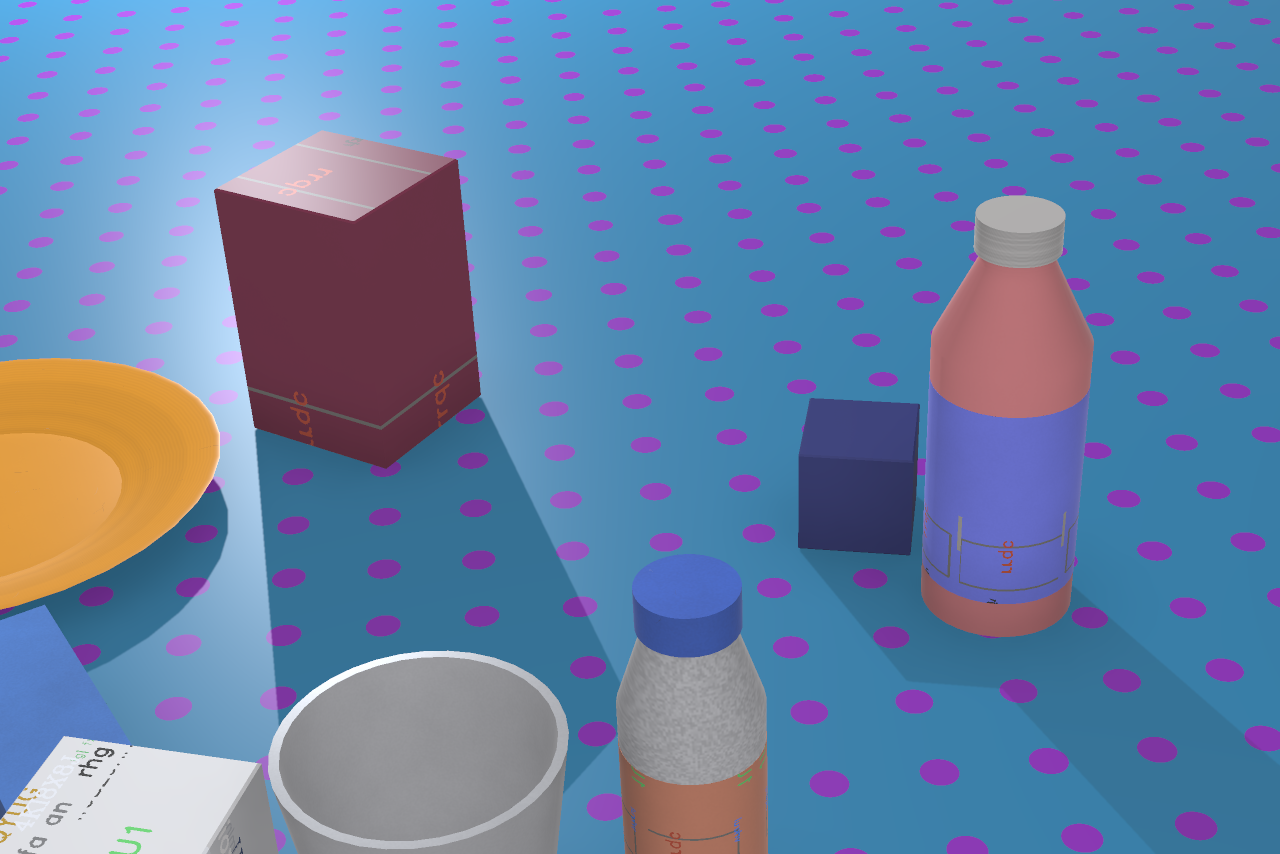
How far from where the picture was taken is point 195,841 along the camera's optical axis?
526 mm

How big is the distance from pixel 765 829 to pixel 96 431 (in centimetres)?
41.8

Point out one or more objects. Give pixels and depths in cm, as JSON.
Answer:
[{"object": "cube", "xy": [858, 476], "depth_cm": 74.0}, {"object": "bottle", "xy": [691, 716], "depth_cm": 52.4}]

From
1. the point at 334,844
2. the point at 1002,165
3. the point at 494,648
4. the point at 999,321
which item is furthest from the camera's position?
the point at 1002,165

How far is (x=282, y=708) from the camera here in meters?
0.691

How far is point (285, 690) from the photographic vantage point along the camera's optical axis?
699 mm

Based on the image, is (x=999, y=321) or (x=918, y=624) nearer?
(x=999, y=321)

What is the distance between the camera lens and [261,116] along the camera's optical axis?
1.181 metres

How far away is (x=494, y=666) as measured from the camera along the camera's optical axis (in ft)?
1.847

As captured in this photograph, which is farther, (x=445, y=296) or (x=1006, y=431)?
(x=445, y=296)

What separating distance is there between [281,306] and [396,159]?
0.079 metres

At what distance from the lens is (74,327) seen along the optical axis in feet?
3.121

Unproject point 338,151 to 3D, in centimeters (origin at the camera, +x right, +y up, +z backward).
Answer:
(-13.0, 11.9, -82.7)

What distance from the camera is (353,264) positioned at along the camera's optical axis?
77.6 cm

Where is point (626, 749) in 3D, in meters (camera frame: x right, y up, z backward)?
(-0.004, -0.091, -0.540)

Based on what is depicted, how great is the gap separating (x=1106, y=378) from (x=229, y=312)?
0.426m

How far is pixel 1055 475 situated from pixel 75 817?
347 mm

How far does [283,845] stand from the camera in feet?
2.068
